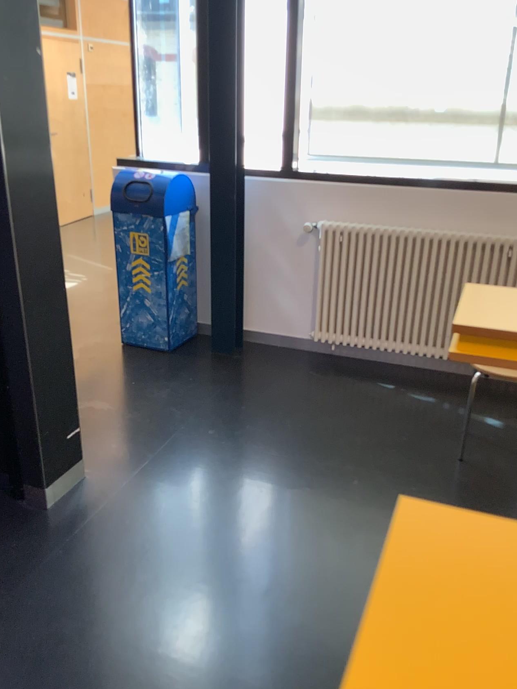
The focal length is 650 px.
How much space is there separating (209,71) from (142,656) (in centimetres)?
291

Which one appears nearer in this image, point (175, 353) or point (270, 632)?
point (270, 632)

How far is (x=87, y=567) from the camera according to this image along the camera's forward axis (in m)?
2.24

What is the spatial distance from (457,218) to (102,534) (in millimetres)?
2485

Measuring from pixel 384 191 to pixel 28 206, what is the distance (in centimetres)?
216

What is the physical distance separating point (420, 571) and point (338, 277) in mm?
3060

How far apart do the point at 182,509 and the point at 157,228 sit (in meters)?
1.93

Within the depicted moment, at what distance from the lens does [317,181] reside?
383 cm

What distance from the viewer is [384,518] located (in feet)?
8.26

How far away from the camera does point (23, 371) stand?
2.35 metres

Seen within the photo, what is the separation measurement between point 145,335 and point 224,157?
1.20 meters

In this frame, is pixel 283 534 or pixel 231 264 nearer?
pixel 283 534

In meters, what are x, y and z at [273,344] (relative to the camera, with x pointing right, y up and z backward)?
(0.10, 0.00, -4.23)

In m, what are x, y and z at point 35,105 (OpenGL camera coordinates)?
(-0.74, 0.79, -2.14)

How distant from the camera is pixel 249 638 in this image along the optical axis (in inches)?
77.3

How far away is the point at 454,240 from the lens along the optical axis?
358 centimetres

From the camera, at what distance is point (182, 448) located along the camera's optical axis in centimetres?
302

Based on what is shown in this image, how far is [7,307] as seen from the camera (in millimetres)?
2287

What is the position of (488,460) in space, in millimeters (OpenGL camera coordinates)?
(1053, -532, -2952)

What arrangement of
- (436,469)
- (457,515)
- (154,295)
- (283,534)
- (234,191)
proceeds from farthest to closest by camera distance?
(154,295) > (234,191) > (436,469) > (283,534) > (457,515)

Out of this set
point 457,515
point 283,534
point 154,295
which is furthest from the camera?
point 154,295

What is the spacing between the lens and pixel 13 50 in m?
2.04

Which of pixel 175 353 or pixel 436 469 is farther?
pixel 175 353
